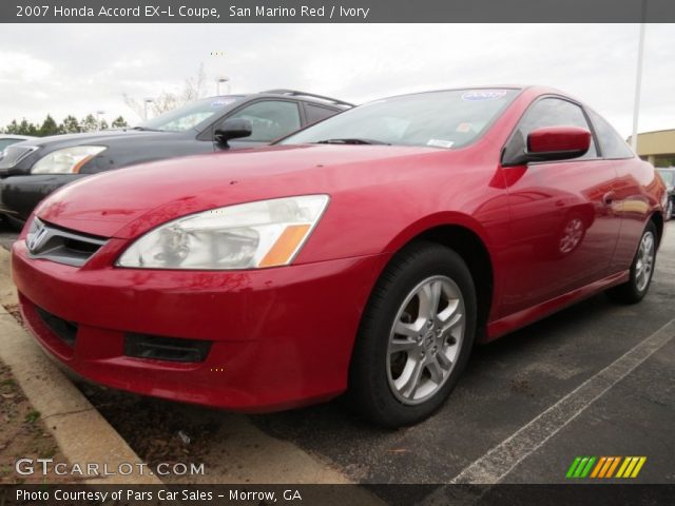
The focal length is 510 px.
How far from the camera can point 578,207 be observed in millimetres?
2586

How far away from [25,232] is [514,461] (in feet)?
6.95

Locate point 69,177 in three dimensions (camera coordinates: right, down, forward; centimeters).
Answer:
(-189, -53, 361)

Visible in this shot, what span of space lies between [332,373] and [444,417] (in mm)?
651

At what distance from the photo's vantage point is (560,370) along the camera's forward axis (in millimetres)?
2484

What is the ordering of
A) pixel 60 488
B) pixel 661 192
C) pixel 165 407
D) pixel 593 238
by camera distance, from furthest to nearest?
pixel 661 192 → pixel 593 238 → pixel 165 407 → pixel 60 488

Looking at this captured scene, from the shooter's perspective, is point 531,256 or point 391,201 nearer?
point 391,201

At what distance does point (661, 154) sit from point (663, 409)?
1821 inches

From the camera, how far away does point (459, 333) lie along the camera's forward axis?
2051 millimetres

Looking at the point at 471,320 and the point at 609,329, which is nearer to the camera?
the point at 471,320

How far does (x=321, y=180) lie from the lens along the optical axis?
168 centimetres

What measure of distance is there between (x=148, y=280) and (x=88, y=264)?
254mm

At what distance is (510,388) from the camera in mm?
2281

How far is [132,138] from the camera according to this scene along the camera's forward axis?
390 cm

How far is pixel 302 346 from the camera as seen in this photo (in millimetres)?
1513

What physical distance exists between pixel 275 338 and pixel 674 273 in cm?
490

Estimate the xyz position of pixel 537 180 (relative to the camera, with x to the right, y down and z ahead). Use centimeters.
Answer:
(91, -33, 234)

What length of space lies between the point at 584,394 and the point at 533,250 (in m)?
0.66

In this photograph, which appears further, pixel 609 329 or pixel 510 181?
pixel 609 329

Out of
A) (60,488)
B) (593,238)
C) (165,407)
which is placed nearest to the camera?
(60,488)

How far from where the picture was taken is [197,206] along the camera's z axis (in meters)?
1.56

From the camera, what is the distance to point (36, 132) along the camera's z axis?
137 feet

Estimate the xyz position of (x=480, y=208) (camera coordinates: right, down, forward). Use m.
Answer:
(0.56, -0.18, 2.02)
